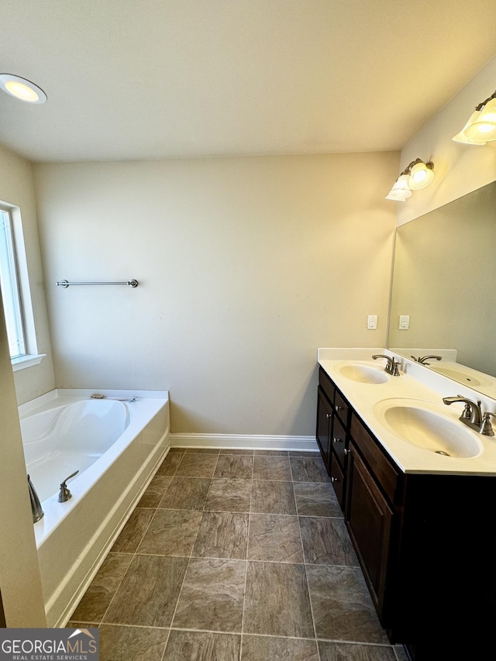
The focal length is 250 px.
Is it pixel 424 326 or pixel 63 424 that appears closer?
pixel 424 326

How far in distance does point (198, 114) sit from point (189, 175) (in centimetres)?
55

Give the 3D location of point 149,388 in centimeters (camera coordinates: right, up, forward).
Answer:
(-91, -54, 231)

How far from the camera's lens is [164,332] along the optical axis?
7.32 ft

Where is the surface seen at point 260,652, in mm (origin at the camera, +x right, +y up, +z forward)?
(51, -1282, 1001)

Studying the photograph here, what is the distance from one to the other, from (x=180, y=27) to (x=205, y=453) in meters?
2.67

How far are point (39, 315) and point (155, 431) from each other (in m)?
1.44

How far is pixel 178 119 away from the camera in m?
1.58

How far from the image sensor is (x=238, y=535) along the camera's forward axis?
1479mm

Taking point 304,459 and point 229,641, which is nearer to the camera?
point 229,641

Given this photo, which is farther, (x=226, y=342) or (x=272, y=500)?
(x=226, y=342)

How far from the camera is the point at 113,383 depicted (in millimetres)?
2334

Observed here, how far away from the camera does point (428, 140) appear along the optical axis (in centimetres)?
160

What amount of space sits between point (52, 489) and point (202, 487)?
106 cm

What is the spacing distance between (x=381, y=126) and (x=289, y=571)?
2.67m

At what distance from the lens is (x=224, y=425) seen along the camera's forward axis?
2.31 meters

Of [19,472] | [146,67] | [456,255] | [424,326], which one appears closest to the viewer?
[19,472]

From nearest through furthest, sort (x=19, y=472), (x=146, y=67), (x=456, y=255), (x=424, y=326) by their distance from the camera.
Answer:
(x=19, y=472) < (x=146, y=67) < (x=456, y=255) < (x=424, y=326)

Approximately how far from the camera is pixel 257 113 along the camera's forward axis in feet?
4.97

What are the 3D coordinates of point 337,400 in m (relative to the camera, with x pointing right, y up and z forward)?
(0.59, -0.46, 1.64)

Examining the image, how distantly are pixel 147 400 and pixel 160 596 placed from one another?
133 cm

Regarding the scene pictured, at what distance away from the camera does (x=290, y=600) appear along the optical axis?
117 centimetres

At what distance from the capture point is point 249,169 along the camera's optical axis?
2.00 meters
